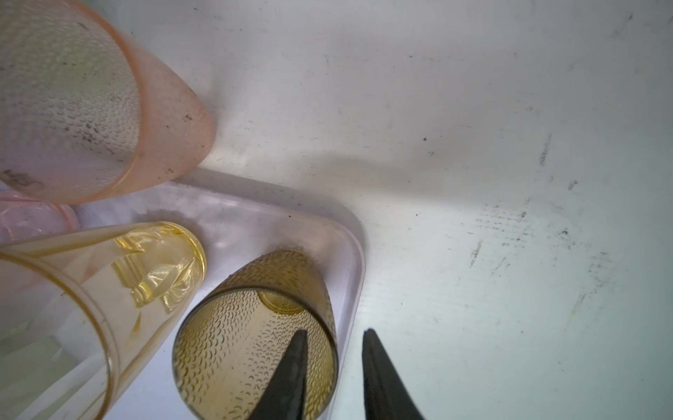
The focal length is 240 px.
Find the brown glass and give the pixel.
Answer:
(237, 356)

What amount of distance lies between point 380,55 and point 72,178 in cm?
18.2

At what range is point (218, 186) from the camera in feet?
0.557

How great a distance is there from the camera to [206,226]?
0.568 ft

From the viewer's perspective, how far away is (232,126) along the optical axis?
0.163 meters

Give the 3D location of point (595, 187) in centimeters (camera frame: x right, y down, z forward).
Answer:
(19.3, -1.3, 17.5)

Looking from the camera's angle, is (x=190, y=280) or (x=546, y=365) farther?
(x=546, y=365)

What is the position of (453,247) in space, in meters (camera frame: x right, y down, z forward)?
(0.090, 0.030, 0.181)

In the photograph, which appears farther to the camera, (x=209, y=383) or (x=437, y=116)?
(x=437, y=116)

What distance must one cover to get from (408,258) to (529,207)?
0.319 feet

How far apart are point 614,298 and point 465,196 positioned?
0.493ft

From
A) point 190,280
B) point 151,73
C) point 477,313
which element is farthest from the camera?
point 477,313

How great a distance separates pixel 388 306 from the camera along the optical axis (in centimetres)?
18.8

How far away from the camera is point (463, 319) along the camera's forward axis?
7.50 inches

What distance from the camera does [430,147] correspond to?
0.169 metres

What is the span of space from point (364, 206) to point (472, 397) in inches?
7.22

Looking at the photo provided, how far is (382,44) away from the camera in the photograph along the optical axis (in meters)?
0.157

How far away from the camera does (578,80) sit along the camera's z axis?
163 millimetres
